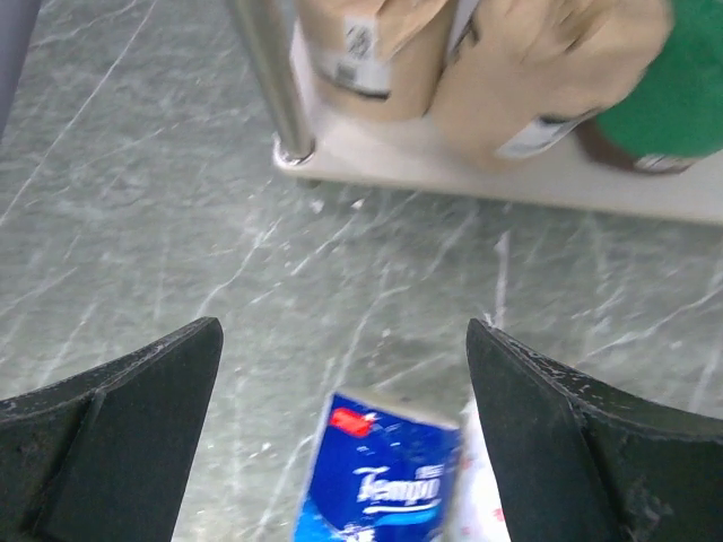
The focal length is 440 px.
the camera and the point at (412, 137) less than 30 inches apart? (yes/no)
Yes
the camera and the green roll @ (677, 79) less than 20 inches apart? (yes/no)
Yes
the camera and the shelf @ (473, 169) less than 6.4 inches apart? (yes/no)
No
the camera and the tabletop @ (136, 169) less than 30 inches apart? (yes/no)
Yes
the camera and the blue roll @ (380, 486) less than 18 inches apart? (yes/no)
Yes
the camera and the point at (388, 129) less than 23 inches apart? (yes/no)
Yes
